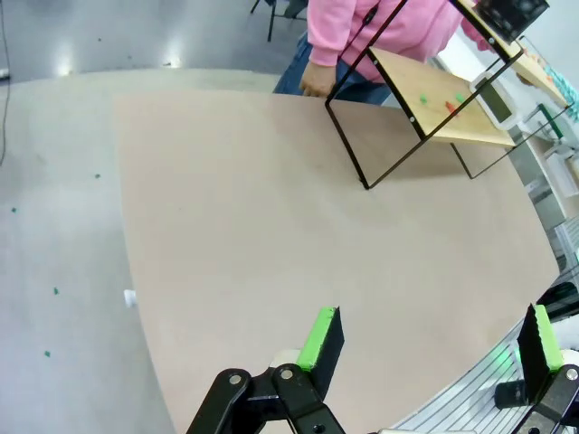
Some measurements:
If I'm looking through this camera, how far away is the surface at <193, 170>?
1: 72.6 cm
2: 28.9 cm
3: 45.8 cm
3: 45.8 cm
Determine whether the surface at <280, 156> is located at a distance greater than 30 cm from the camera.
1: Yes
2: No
1: Yes
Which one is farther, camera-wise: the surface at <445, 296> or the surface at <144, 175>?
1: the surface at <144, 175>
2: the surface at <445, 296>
2: the surface at <445, 296>
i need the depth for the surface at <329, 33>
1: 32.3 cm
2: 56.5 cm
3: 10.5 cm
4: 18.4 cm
2: 56.5 cm
